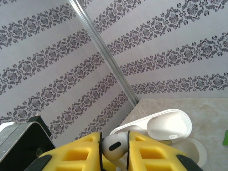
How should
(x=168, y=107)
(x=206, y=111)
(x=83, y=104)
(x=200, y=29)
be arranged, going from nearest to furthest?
(x=200, y=29), (x=206, y=111), (x=168, y=107), (x=83, y=104)

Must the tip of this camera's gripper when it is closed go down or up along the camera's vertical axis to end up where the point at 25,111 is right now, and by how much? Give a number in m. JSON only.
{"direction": "down", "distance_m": 0.061}

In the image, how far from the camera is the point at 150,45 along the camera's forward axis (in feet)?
1.925

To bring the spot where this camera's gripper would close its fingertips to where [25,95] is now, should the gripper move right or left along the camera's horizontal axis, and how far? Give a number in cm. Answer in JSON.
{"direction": "left", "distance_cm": 34.9}

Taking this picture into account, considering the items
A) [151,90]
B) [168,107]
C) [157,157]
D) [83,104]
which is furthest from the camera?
[151,90]

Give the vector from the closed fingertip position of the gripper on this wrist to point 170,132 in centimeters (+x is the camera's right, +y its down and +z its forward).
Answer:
(3.8, -0.4, 0.2)

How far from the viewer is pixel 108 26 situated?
2.191 feet

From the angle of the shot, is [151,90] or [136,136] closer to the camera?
[136,136]

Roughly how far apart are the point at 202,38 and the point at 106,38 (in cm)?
43.8

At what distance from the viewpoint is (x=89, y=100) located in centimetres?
71.1

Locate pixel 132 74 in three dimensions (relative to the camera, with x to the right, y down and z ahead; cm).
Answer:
(10.0, -6.8, 76.8)

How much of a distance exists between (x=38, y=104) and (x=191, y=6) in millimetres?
646

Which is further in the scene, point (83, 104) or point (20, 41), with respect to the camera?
point (83, 104)

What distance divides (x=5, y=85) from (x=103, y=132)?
0.480 m

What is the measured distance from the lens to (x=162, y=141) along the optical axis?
0.314 ft

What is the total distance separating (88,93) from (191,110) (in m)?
0.467

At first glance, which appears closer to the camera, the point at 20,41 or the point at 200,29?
the point at 200,29

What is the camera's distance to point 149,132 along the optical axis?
9.9cm

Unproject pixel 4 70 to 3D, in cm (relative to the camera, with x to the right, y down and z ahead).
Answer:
(-40.6, -6.2, 51.3)

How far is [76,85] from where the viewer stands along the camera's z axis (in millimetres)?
673

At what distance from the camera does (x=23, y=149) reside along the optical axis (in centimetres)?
8.1

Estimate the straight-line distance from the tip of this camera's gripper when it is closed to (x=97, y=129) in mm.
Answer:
663

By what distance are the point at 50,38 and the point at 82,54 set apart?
0.512ft

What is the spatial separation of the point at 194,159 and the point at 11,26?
691 mm

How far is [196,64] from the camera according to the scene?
508mm

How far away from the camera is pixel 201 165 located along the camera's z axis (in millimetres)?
76

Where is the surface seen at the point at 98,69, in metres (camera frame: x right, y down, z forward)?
(-0.084, -0.097, 0.753)
